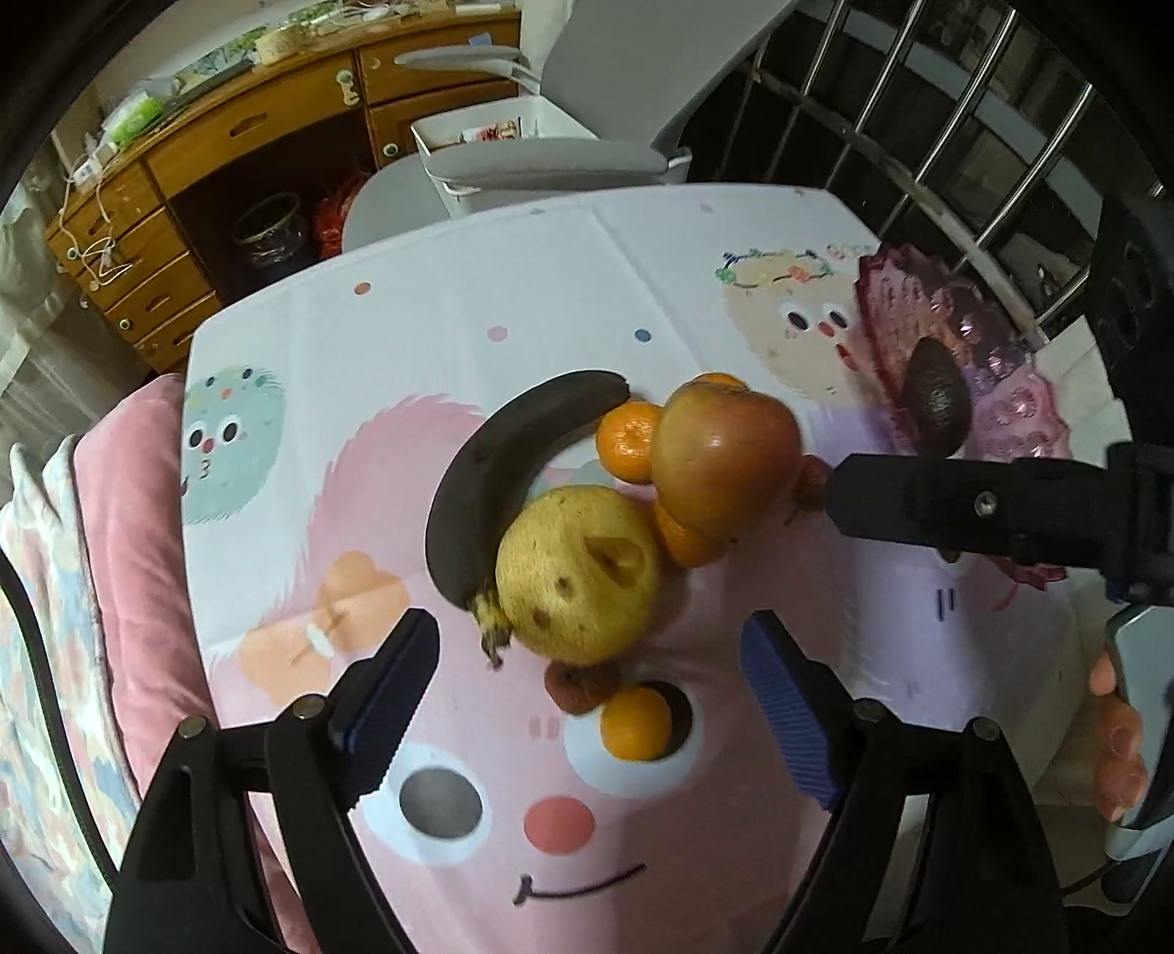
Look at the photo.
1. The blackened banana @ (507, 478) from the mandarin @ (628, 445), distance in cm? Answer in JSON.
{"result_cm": 5.8}
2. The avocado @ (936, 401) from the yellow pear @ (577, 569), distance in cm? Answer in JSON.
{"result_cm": 25.4}
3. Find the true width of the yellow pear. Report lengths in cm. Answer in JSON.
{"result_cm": 6.5}
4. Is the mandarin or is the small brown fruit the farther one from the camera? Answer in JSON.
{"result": "mandarin"}
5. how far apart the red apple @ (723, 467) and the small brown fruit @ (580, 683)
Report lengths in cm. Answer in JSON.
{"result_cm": 10.5}
